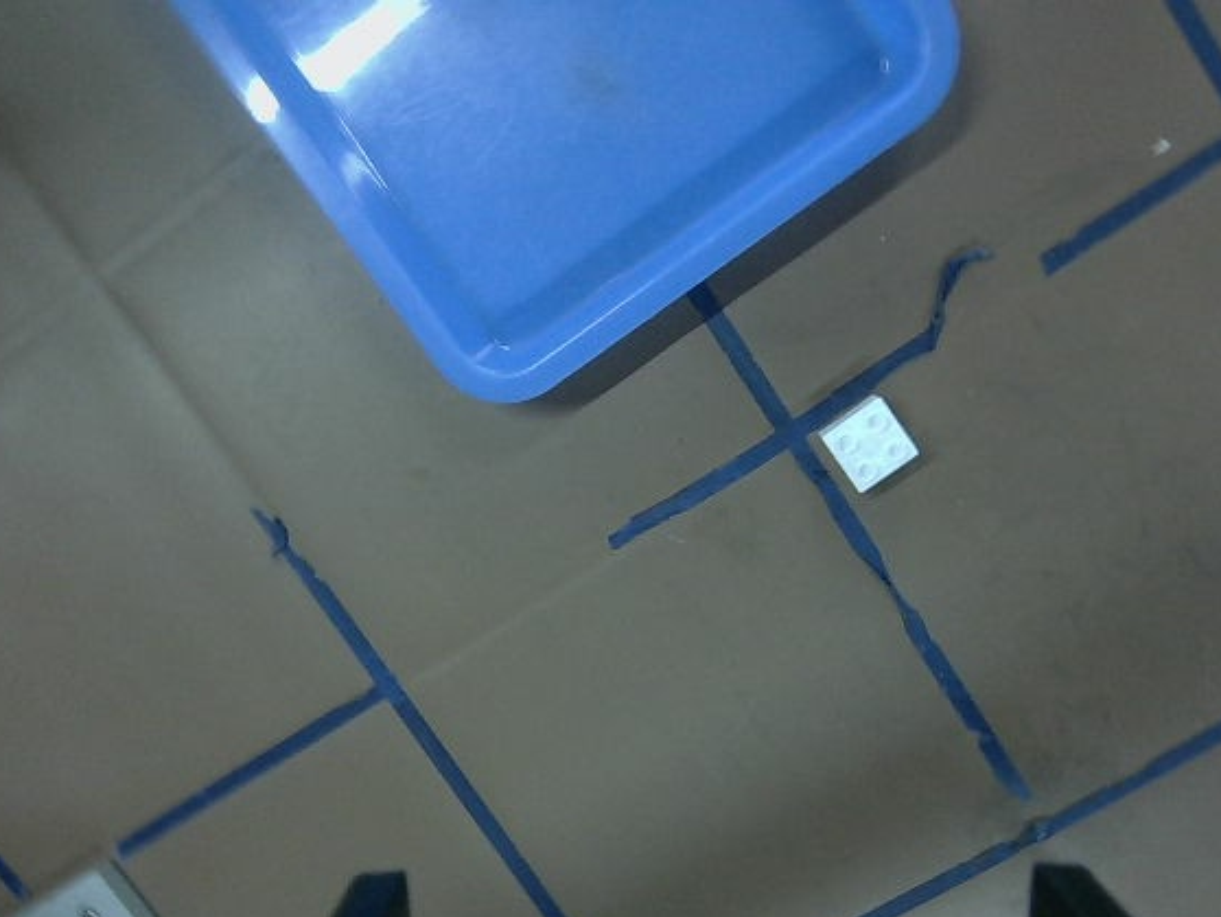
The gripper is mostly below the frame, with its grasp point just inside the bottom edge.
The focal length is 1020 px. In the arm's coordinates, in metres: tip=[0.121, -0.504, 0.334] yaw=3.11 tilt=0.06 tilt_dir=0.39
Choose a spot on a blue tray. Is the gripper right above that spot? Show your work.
Blue tray: pixel (535, 165)
Where the gripper would land: (705, 548)
Offset right in the picture ≈ -0.075 m
Offset up in the picture ≈ 0.181 m
Picture right, in the arm's axes = (cos(yaw), sin(yaw)) = (cos(3.11), sin(3.11)) = (-1.000, 0.032)
Picture up, in the arm's axes = (-sin(yaw), cos(yaw)) = (-0.032, -1.000)
Move = offset right × picture right + offset up × picture up = -0.075 × (-1.000, 0.032) + 0.181 × (-0.032, -1.000) = (0.069, -0.183) m
New position = tip + move = (0.121, -0.504) + (0.069, -0.183) = (0.190, -0.687) m
Length of the move = √(0.069² + (-0.183)²) = 0.196 m
Lined up (within 0.02 m)? 0.196 ≥ 0.02, so no
